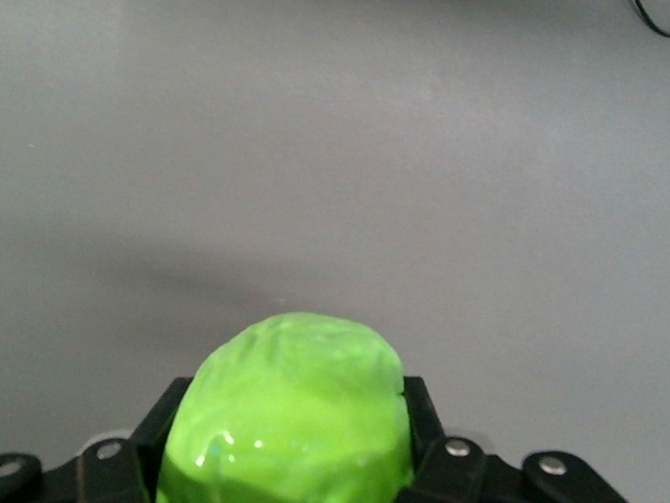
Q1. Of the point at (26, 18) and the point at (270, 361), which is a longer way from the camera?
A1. The point at (26, 18).

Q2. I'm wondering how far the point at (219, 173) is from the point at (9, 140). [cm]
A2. About 21.2 cm.

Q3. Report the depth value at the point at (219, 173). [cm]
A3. About 48.4 cm.

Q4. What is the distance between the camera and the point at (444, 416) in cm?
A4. About 53.8 cm.

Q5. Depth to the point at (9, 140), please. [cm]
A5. About 47.5 cm.

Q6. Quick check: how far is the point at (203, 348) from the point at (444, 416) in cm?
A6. About 26.5 cm.

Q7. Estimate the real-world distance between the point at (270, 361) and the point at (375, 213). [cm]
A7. About 37.8 cm.

